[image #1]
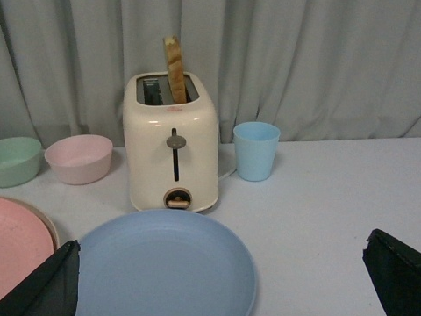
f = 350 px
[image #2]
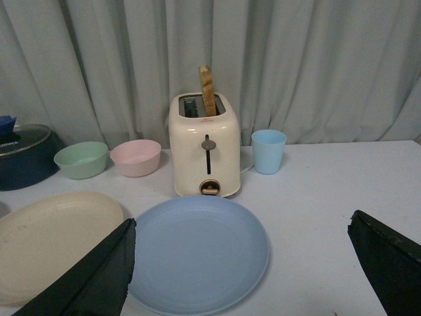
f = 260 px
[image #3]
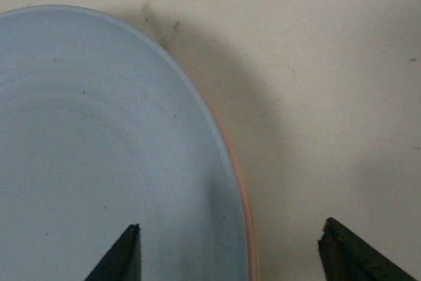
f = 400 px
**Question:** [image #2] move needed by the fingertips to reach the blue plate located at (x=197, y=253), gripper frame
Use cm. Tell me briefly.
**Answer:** 2.9 cm left, 25.9 cm down and 20.5 cm forward, gripper frame.

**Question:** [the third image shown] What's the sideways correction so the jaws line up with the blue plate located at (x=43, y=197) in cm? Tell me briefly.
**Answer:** Just about 7.4 cm left.

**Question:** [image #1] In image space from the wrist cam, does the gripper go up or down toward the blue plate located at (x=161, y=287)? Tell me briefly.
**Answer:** Down from the camera's view.

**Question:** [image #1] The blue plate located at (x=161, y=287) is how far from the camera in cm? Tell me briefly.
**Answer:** About 40.7 cm.

